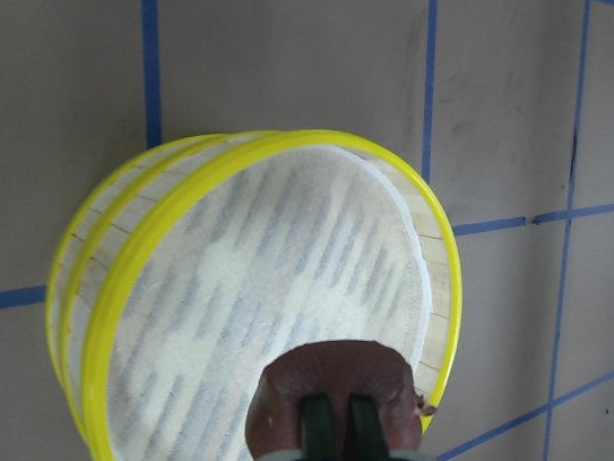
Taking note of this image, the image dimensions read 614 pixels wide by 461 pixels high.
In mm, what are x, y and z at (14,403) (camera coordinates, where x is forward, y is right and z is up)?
(300, -171, -101)

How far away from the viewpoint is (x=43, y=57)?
0.284m

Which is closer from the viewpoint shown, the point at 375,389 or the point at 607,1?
the point at 375,389

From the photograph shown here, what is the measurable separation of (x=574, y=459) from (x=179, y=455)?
0.637 meters

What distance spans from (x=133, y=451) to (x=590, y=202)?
580 millimetres

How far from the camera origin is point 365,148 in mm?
266

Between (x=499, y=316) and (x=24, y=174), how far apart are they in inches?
18.32

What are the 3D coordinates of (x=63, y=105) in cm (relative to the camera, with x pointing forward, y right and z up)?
(29.2, -13.7, 7.0)

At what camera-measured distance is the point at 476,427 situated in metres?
0.564

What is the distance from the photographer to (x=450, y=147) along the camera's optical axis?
1.560 ft

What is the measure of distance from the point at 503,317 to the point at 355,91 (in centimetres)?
30.6

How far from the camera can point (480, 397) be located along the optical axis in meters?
0.558

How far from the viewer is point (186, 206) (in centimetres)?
21.1

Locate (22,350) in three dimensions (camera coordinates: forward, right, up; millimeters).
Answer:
(298, -165, -69)

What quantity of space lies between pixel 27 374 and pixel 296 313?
0.162 m

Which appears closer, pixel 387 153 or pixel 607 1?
pixel 387 153

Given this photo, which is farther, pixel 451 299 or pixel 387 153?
pixel 451 299

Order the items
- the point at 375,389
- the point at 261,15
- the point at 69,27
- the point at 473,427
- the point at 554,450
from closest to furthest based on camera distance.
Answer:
the point at 375,389, the point at 69,27, the point at 261,15, the point at 473,427, the point at 554,450

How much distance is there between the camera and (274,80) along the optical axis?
0.365m

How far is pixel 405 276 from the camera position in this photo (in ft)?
1.101

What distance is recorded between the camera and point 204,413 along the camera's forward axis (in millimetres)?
273

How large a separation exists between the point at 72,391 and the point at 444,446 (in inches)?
16.44

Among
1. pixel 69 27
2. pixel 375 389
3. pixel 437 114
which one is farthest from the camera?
pixel 437 114
